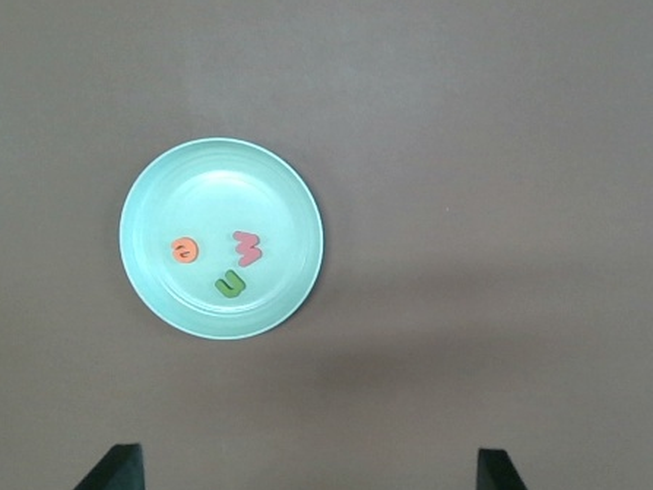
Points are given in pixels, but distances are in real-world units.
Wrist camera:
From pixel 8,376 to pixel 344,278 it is 38 cm.
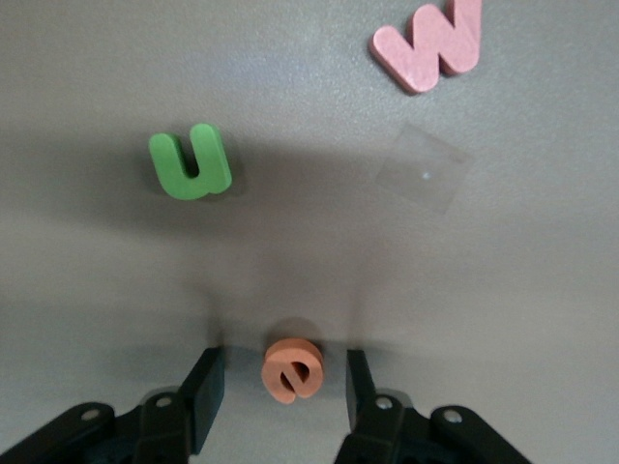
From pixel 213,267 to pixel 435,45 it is 11 cm.
